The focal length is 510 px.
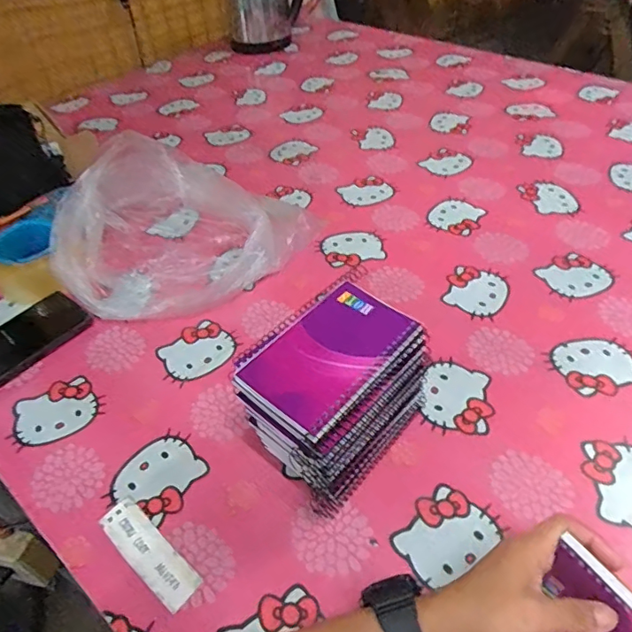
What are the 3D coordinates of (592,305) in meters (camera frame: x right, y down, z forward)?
(0.317, -0.012, 0.586)

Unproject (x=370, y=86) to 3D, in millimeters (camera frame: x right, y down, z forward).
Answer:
(113, -478, 1065)

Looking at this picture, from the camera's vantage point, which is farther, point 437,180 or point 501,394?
point 437,180

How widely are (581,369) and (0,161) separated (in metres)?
0.785

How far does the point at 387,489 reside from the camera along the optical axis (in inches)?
17.55

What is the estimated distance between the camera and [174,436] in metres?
0.495

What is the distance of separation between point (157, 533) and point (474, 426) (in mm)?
300

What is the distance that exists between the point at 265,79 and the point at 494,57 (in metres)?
0.513

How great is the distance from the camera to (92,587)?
40.2cm

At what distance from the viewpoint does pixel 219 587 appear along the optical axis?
1.321ft

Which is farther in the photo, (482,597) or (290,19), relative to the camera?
(290,19)

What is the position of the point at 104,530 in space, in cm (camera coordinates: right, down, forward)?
(-17.9, 18.2, 43.3)

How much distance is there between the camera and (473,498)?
0.437 m

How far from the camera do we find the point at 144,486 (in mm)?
462

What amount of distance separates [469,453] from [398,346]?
0.144 meters

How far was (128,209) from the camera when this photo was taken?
74.1 cm

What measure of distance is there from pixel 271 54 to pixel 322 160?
528 mm

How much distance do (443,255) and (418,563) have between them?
1.265 ft

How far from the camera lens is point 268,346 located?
15.85 inches

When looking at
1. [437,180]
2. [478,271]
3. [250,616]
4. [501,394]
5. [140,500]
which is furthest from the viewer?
[437,180]

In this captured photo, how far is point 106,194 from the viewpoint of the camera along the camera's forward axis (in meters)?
0.695

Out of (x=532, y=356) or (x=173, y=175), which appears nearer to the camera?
(x=532, y=356)

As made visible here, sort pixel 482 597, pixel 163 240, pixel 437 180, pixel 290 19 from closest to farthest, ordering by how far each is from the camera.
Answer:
1. pixel 482 597
2. pixel 163 240
3. pixel 437 180
4. pixel 290 19
